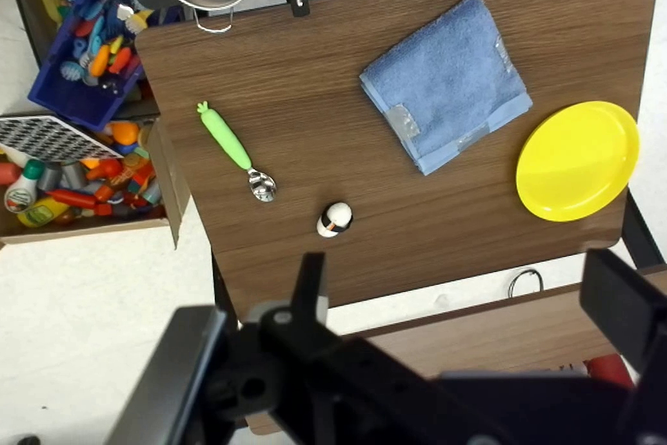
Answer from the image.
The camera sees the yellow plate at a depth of 0.67 metres.
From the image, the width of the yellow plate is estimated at 0.18 metres.
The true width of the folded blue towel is 0.16 metres.
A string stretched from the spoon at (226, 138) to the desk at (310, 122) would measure 0.10 metres.
